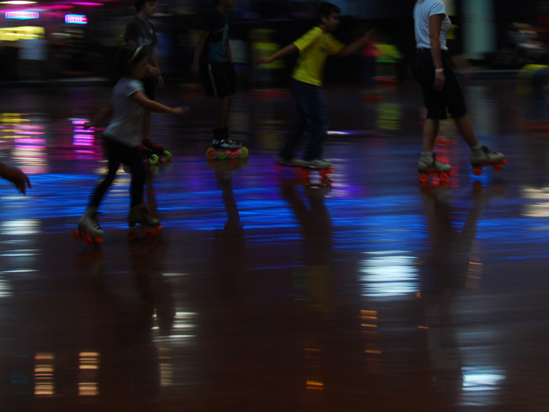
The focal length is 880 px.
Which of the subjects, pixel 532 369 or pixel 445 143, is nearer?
pixel 532 369

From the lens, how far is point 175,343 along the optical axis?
3.07 m

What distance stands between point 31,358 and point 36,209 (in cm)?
292

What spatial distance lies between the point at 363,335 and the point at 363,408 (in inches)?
23.9

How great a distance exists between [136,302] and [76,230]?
1559 mm

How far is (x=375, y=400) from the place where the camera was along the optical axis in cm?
250

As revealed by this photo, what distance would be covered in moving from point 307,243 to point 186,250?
24.0 inches

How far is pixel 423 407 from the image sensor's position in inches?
96.1

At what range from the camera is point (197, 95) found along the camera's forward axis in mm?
19221

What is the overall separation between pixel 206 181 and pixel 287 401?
4242mm

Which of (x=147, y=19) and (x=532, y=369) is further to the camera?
(x=147, y=19)

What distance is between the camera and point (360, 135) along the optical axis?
9538 millimetres

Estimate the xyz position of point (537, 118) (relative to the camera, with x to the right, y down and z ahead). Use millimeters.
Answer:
(3068, -1017, 10151)

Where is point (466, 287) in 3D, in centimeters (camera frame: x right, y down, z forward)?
(77, 33, 356)

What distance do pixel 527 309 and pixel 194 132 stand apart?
302 inches

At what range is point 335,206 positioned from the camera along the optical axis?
543 cm

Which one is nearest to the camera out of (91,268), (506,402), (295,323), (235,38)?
(506,402)

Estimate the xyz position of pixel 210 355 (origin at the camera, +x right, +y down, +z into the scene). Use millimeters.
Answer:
(-207, 485, 2940)

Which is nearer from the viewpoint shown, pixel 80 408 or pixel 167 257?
pixel 80 408

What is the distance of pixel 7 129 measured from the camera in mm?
11756

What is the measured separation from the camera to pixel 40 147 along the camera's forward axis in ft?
31.1

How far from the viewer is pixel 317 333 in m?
3.10

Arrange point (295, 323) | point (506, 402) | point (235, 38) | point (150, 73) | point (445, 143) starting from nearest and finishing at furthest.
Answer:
1. point (506, 402)
2. point (295, 323)
3. point (150, 73)
4. point (445, 143)
5. point (235, 38)
